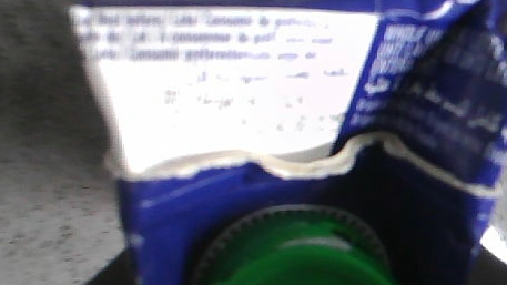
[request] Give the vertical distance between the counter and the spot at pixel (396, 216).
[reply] about 19.5 cm
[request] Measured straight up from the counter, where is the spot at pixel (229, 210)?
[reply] about 19.5 cm
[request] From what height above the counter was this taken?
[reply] about 27.5 cm
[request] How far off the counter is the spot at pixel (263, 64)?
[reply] about 21.0 cm
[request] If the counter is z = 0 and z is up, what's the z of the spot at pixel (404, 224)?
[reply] about 19.7 cm
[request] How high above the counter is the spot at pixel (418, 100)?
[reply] about 20.3 cm
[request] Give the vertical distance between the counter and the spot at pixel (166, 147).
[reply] about 20.5 cm
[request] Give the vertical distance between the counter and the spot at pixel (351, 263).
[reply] about 20.5 cm
